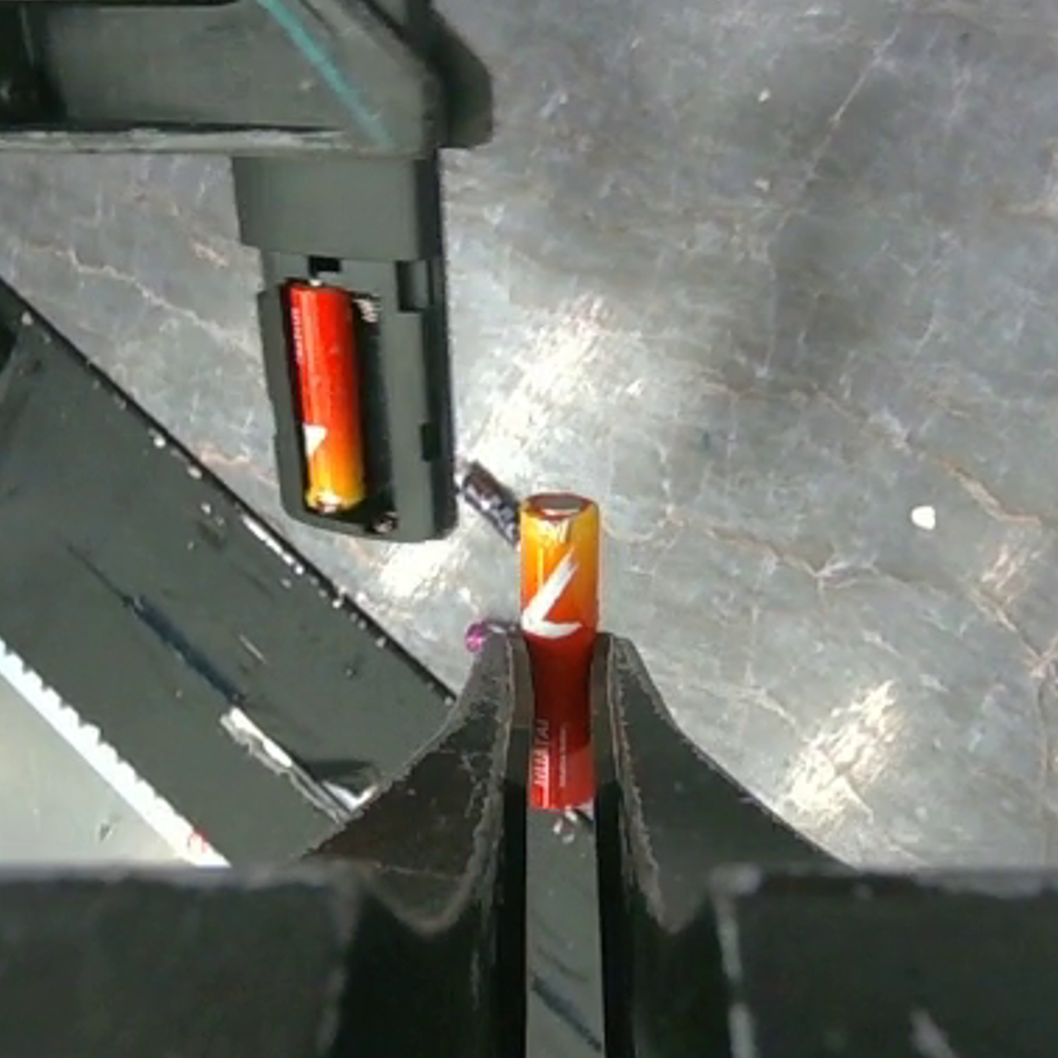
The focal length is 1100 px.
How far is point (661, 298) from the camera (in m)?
0.347
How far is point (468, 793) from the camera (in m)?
0.091
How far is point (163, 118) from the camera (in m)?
0.181
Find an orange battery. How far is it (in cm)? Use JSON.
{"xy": [561, 524], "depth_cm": 13.6}
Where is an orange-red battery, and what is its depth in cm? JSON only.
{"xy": [331, 407], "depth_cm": 20.2}
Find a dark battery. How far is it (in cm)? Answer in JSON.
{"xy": [480, 477], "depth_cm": 37.1}
